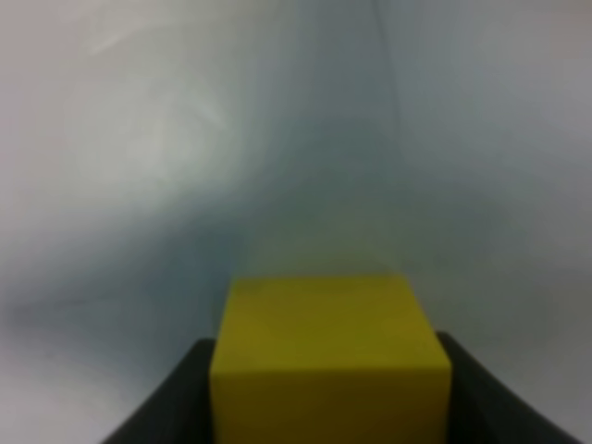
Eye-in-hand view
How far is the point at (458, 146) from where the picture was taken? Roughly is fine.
12 centimeters

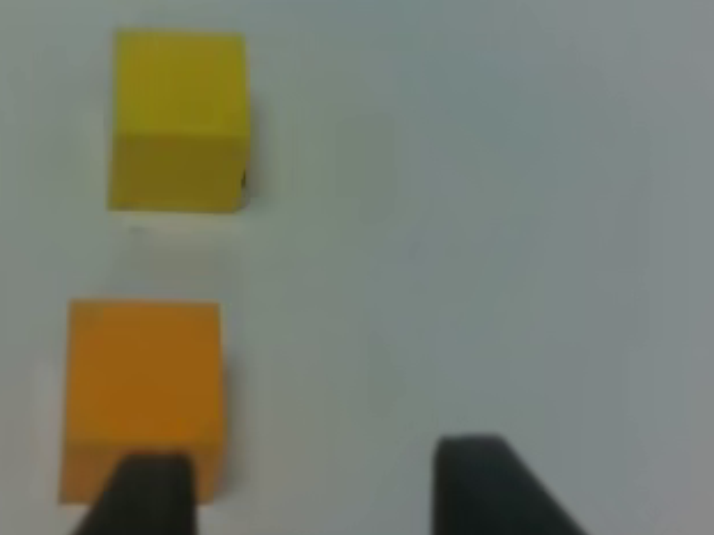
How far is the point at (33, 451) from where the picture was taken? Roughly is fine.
37 centimeters

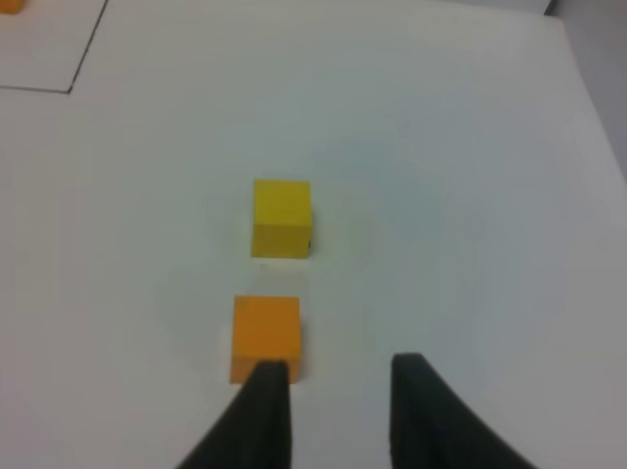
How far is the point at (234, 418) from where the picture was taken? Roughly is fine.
9 centimeters

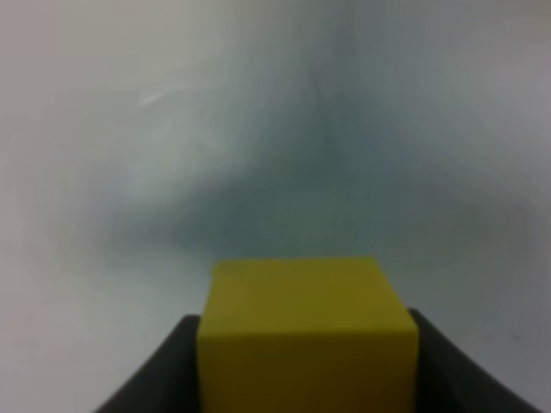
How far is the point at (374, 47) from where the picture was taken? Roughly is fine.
17 centimeters

